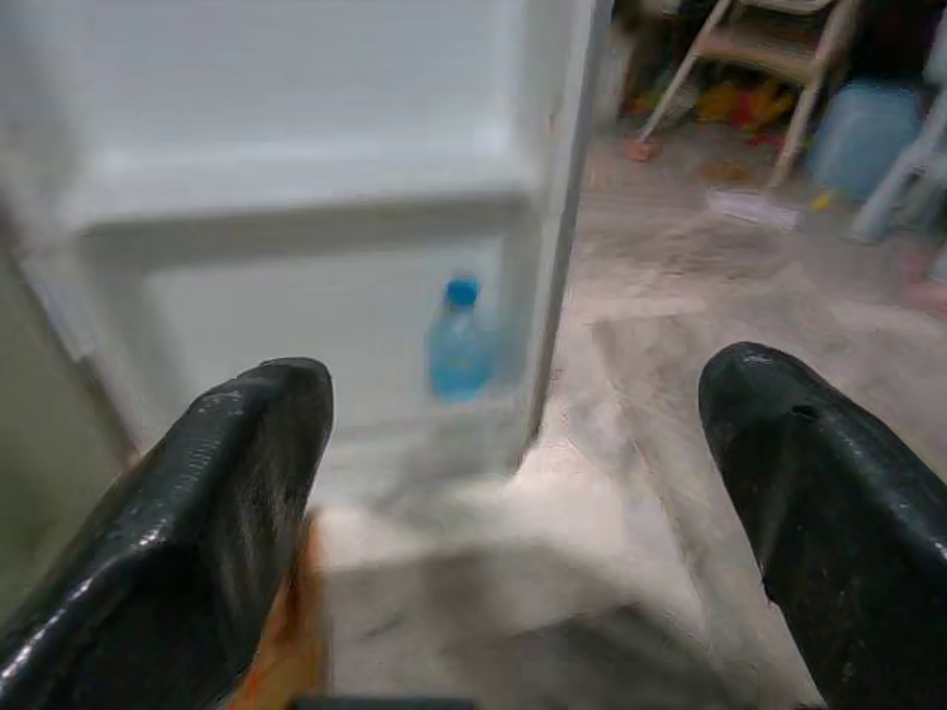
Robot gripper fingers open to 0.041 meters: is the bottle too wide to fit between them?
yes
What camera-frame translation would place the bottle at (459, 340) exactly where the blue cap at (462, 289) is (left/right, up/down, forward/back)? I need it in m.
0.003 meters to the right / 0.043 meters up / 0.030 meters back
